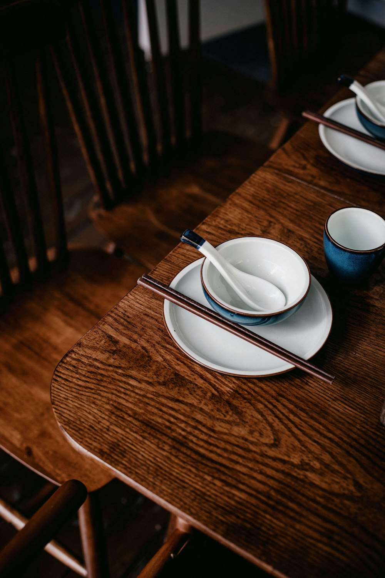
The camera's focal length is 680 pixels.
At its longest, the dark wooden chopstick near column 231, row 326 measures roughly 22.0 cm.
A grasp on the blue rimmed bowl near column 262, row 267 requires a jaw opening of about 11.5 cm.
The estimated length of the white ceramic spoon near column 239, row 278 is 13.0 cm.
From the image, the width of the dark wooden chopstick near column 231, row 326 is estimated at 0.9 cm.
